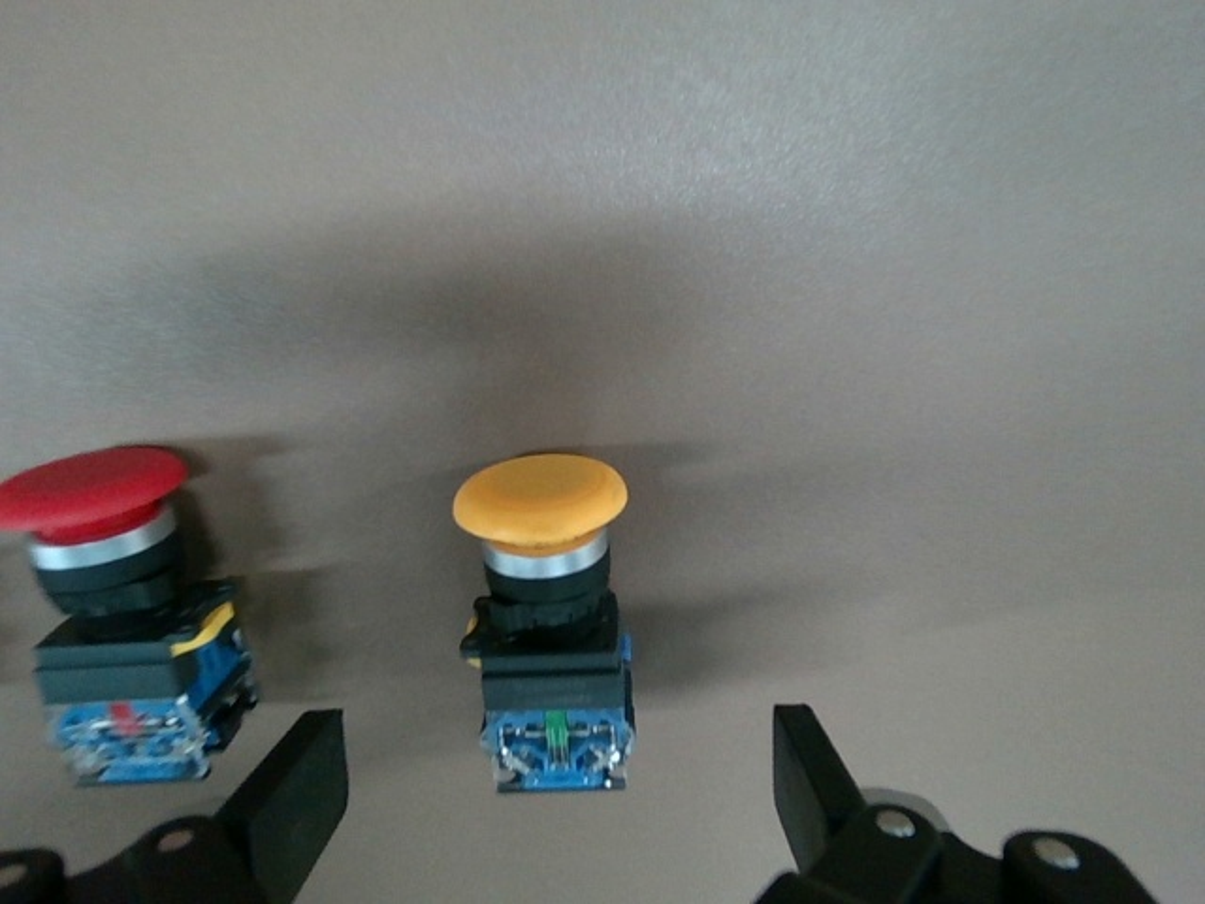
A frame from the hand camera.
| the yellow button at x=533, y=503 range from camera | 6 in |
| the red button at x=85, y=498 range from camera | 6 in |
